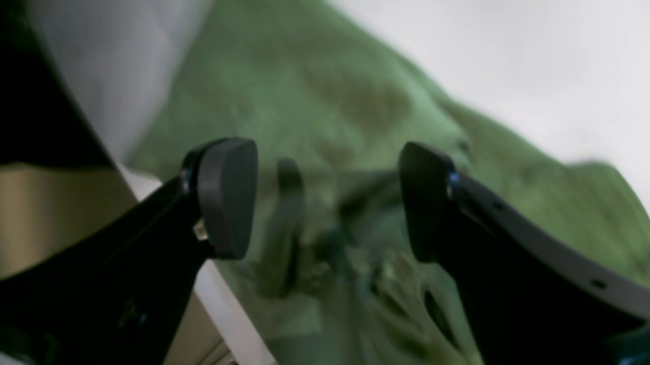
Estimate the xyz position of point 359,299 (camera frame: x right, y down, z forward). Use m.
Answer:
(0.022, 0.077, 0.183)

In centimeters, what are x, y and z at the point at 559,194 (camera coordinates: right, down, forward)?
(11.8, 0.6, 14.0)

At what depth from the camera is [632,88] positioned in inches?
5.06

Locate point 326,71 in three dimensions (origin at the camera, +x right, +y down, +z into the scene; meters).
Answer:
(0.001, -0.078, 0.195)

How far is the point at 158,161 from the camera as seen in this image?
0.275m

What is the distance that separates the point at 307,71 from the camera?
202 millimetres

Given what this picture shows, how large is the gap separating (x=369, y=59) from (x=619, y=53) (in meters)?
0.124

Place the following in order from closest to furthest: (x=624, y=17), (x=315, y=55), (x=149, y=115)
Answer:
(x=624, y=17), (x=315, y=55), (x=149, y=115)

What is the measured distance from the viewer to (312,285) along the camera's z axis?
0.661 ft

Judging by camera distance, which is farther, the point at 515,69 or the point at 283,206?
the point at 283,206

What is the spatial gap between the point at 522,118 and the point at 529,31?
0.046 meters

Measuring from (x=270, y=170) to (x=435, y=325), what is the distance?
151mm

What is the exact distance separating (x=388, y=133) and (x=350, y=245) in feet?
0.258

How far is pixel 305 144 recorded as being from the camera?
0.203 m

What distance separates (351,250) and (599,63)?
0.165m

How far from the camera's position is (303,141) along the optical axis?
20.3 cm

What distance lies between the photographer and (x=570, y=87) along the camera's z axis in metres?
0.139

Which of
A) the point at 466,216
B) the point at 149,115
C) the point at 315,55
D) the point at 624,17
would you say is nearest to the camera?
the point at 466,216

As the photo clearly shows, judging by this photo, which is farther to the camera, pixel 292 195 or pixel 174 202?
pixel 292 195

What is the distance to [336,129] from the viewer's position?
19.3 centimetres

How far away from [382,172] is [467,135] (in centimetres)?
5.3

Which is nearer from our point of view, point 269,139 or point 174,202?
point 174,202

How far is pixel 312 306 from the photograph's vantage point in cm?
20.2
